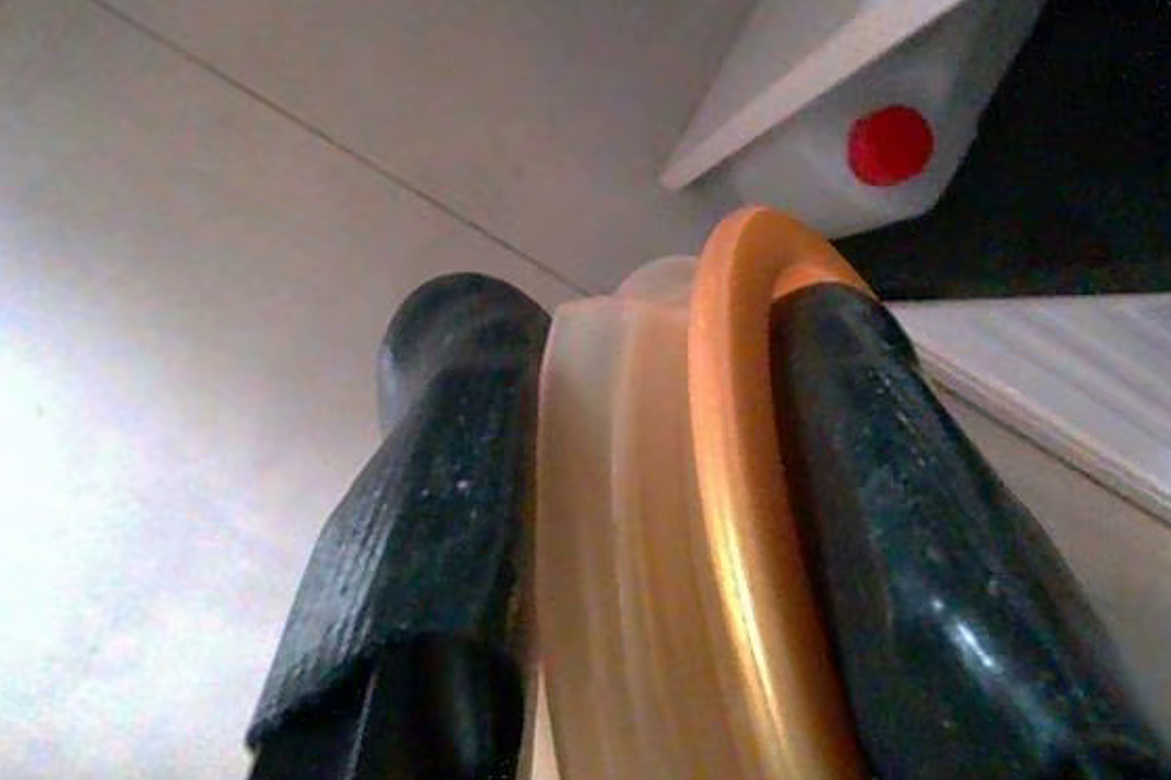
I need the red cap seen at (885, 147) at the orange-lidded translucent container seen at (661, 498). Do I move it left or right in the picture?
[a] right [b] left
b
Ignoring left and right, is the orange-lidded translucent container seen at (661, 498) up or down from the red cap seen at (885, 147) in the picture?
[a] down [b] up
a
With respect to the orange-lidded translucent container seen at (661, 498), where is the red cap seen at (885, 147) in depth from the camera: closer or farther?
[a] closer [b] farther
b
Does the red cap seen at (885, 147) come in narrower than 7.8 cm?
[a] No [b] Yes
b
